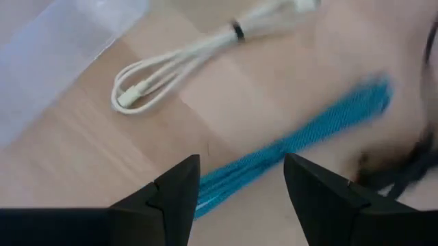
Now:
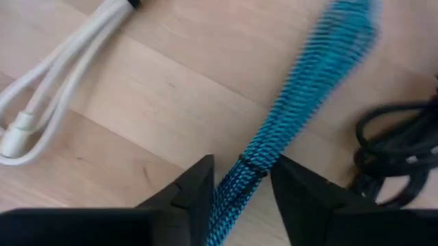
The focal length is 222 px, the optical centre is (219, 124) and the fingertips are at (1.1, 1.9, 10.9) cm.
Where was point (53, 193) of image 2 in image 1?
[137, 141]
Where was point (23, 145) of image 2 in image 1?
[132, 102]
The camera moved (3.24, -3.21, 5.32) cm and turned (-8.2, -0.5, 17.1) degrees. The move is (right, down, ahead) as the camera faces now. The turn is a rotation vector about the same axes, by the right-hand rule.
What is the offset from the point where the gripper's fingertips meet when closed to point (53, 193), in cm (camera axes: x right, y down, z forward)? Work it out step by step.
Match in image 1: (137, 141)
Lens distortion: small
Without the rotation = (137, 141) rotated by (8.2, 0.5, -17.1) degrees = (144, 132)
Shift in x = 144 - 53 = 91 px
Pixels from centre = 144 - 219 = -75 px
Depth = (focal length * move right - pixels from centre * move ahead) / shift = (222 * 3.24 - (-75) * 5.32) / 91 = (719.28 - (-399)) / 91 = 1118.28 / 91 = 12.3 cm
Right of the camera ≈ -9.4 cm
Down from the camera ≈ 3.8 cm
Offset = (right, down, depth) - fingertips = (-9.4, 3.8, 12.3) - (1.1, 1.9, 10.9) = (-10.5, 1.9, 1.4) cm
Between the fingers? no
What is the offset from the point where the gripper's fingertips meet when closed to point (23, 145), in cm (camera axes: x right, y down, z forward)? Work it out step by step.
Match in image 1: (132, 102)
Lens distortion: small
Without the rotation = (132, 102) rotated by (8.2, 0.5, -17.1) degrees = (125, 97)
Shift in x = 125 - 23 = 102 px
Pixels from centre = 125 - 219 = -94 px
Depth = (focal length * move right - pixels from centre * move ahead) / shift = (222 * 3.24 - (-94) * 5.32) / 102 = (719.28 - (-500.08)) / 102 = 1219.36 / 102 = 12.0 cm
Right of the camera ≈ -10.8 cm
Down from the camera ≈ 1.2 cm
Offset = (right, down, depth) - fingertips = (-10.8, 1.2, 12.0) - (1.1, 1.9, 10.9) = (-11.9, -0.7, 1.1) cm
Between the fingers? no
